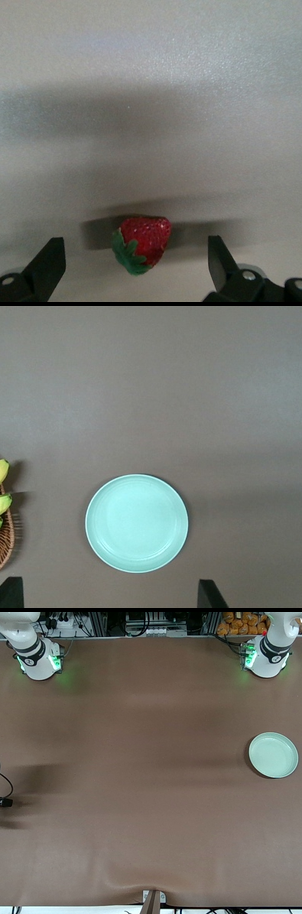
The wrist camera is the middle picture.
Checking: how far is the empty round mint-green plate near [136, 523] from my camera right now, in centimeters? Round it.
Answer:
59 cm
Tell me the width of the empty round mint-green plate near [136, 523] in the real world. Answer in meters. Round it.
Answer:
0.20 m
